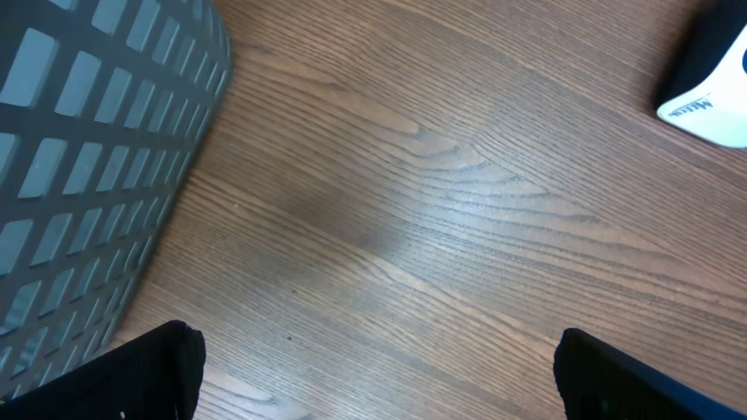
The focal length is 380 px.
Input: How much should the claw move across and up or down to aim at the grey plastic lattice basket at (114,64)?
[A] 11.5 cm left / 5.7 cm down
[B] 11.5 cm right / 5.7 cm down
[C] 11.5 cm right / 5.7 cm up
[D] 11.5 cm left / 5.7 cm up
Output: [D]
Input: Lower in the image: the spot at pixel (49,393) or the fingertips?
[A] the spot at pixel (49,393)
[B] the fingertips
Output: [A]
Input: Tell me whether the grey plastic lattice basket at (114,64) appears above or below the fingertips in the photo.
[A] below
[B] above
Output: [B]
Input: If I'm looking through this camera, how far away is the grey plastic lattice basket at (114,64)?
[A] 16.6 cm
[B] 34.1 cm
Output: [A]
